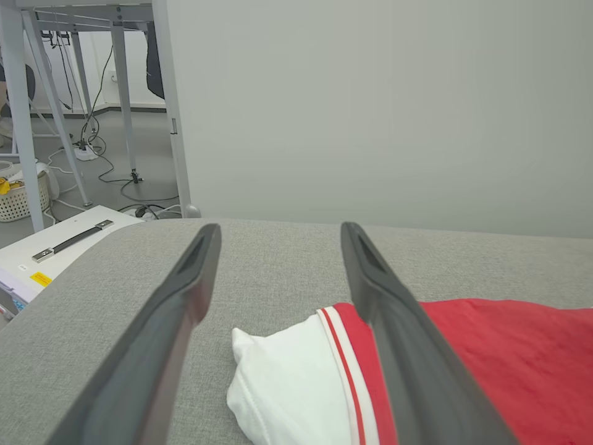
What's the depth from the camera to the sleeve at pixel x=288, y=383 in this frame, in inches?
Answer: approx. 8.1 in
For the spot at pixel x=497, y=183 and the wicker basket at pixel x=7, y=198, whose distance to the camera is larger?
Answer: the wicker basket at pixel x=7, y=198
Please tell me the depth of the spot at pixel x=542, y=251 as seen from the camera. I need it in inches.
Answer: approx. 15.7 in
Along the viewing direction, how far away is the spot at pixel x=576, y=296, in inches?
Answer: approx. 12.7 in
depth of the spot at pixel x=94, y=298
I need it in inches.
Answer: approx. 11.3 in
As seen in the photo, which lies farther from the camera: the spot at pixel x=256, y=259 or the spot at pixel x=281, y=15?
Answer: the spot at pixel x=281, y=15
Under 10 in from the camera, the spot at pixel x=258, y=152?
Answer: no
